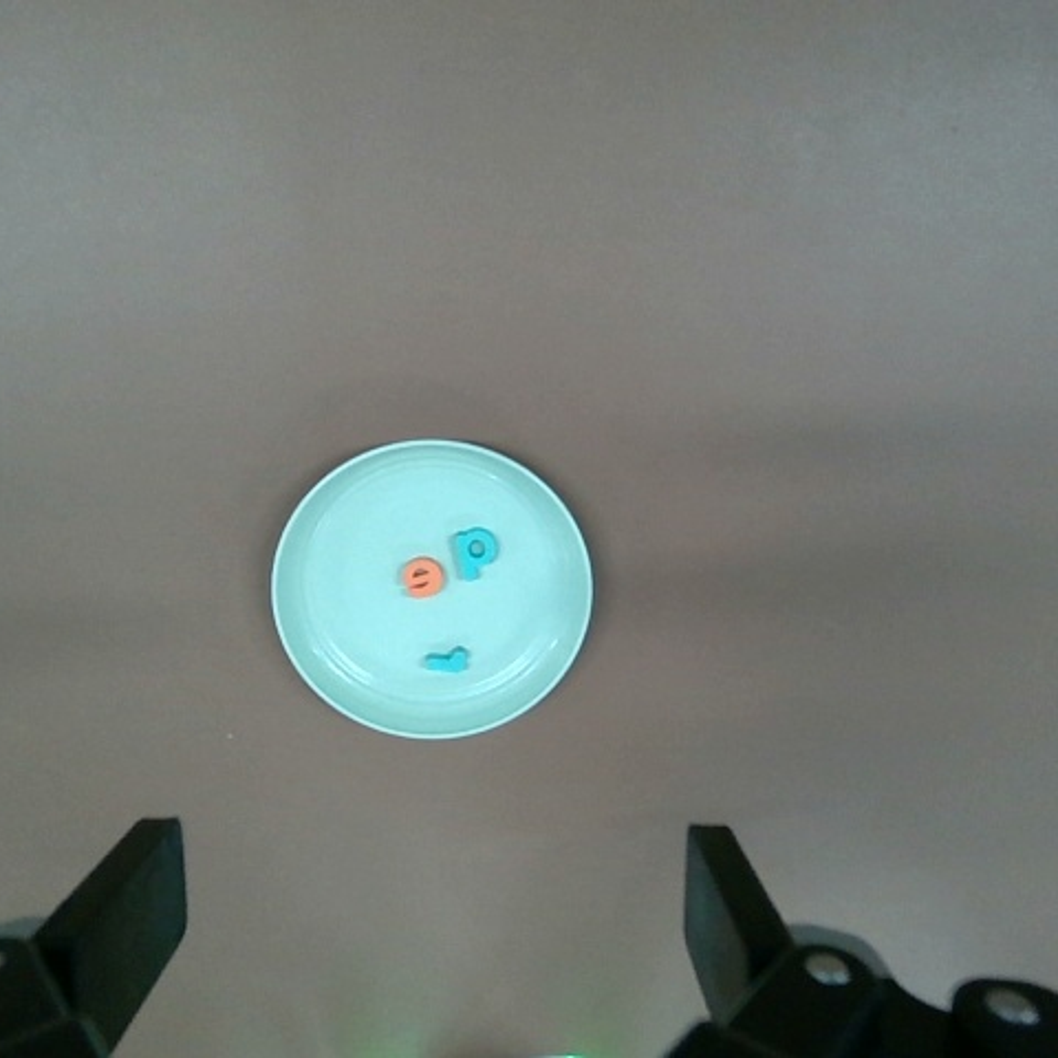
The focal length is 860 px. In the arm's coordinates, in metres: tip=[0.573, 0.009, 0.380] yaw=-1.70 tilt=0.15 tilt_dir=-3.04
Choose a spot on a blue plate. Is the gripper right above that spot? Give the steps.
Blue plate: at (433, 571)
Spot straight below the gripper: (452, 470)
Offset right in the picture ~ -0.015 m
Offset up in the picture ~ -0.066 m
Picture right, in the arm's axes = (cos(yaw), sin(yaw)) = (cos(-1.70), sin(-1.70)) = (-0.129, -0.992)
Picture up, in the arm's axes = (-sin(yaw), cos(yaw)) = (0.992, -0.129)
Move = offset right * picture right + offset up * picture up = -0.015 * (-0.129, -0.992) + (-0.066) * (0.992, -0.129) = (-0.064, 0.023) m
New position = tip + move = (0.573, 0.009) + (-0.064, 0.023) = (0.509, 0.032) m
Distance to move = sqrt((-0.064)**2 + 0.023**2) = 0.068 m
Lined up (within 0.02 m)? 0.068 >= 0.02, so no
